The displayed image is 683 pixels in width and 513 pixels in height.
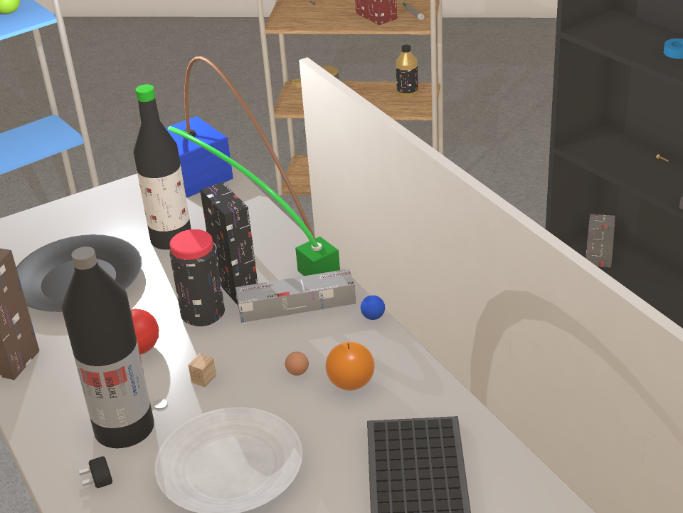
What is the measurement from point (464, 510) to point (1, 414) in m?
0.713

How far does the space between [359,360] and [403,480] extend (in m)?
0.209

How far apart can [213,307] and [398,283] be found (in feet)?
1.835

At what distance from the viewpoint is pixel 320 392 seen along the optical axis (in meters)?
1.677

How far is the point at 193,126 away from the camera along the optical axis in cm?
218.4

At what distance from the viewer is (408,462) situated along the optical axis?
60.12 inches

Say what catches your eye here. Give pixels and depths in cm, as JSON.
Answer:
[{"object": "plug", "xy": [97, 473], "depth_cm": 153.7}]

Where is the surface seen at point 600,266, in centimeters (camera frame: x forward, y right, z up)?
(276.8, 63.8, -2.4)

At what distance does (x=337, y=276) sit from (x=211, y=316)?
0.707 feet

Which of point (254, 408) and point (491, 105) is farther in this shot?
point (491, 105)

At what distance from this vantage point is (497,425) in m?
1.600

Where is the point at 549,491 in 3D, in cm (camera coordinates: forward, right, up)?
(149.2, 27.6, -31.2)

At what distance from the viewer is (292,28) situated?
3381mm

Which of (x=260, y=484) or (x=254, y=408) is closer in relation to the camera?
(x=260, y=484)

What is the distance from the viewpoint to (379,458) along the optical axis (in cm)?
153.7

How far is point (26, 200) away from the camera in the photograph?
3.789 m

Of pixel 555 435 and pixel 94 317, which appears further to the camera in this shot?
pixel 555 435

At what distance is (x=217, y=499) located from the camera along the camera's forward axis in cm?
150.8
